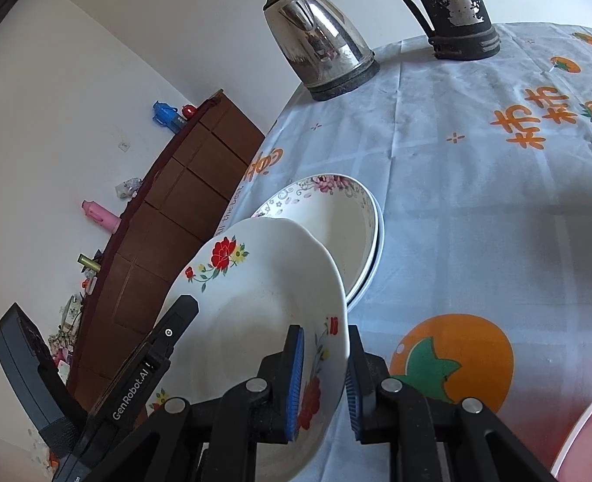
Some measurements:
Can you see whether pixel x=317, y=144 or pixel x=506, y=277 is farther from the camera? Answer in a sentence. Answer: My answer is pixel x=317, y=144.
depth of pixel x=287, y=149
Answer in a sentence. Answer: It's 44.4 centimetres away.
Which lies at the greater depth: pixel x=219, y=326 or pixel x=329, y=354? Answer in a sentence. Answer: That would be pixel x=219, y=326.
